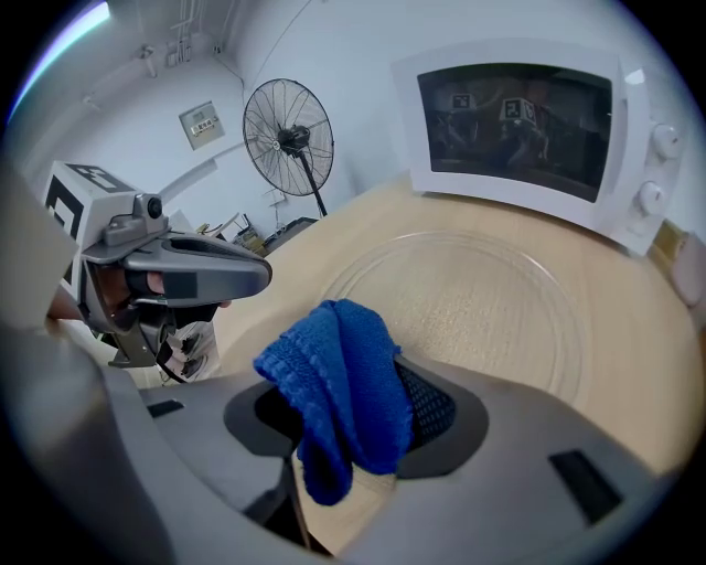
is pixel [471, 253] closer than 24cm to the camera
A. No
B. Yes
B
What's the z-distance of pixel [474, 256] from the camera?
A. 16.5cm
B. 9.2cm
A
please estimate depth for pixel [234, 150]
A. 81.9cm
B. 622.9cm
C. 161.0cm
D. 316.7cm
C
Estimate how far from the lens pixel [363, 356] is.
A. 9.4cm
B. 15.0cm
A
